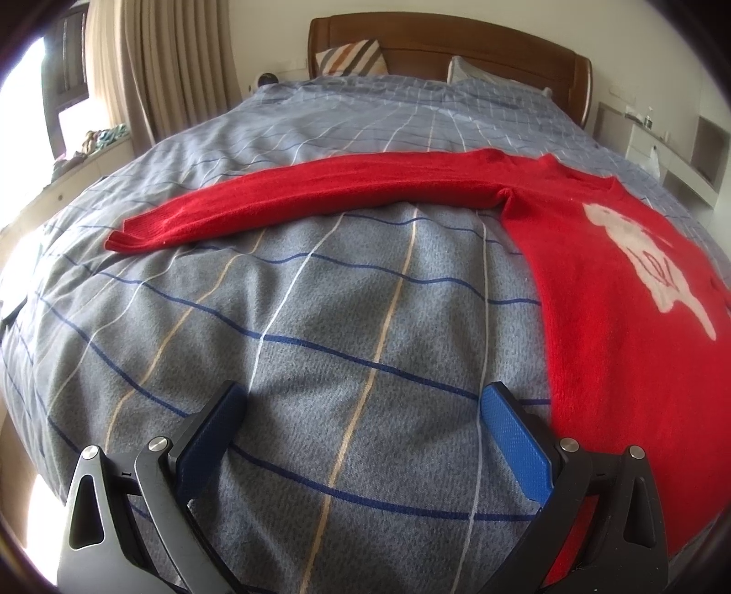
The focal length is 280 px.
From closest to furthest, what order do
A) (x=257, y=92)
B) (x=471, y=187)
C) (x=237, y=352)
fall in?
(x=237, y=352) → (x=471, y=187) → (x=257, y=92)

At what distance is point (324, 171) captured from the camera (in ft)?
0.74

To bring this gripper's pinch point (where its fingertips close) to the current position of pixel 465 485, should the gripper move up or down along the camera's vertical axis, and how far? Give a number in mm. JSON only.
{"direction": "down", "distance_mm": 26}

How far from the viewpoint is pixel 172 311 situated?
0.395 ft

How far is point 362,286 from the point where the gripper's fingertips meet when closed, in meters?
0.04

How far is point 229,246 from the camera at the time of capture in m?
0.17

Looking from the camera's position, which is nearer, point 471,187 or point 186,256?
point 186,256

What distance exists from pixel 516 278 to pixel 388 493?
0.407 ft

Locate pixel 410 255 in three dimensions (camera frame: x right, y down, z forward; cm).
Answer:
(2.6, -2.6, 14.9)

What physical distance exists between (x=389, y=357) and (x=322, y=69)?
182.8 centimetres

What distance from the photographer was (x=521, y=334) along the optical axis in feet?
0.38

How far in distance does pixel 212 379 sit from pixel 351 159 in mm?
224

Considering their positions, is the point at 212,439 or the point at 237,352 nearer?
the point at 212,439

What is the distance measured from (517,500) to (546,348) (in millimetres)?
68

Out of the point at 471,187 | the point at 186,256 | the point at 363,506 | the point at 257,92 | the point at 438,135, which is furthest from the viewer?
the point at 257,92

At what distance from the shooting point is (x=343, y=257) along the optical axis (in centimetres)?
14.7

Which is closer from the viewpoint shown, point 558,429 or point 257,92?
point 558,429

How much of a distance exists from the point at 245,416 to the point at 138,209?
268 mm

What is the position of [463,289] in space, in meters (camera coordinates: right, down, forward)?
(0.048, -0.007, 0.129)

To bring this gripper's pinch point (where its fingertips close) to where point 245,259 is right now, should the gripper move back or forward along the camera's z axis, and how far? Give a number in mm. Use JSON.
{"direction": "forward", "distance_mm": 21}

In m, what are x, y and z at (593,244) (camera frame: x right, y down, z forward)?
(0.181, -0.046, 0.162)

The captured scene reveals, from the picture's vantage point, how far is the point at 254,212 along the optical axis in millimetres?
173

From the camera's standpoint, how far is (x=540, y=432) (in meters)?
0.07

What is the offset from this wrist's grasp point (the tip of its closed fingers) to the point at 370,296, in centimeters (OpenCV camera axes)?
(0.4, -3.8, -0.3)

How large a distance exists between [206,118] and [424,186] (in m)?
2.15

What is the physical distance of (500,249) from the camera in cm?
15.5

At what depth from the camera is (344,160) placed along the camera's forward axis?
239 mm
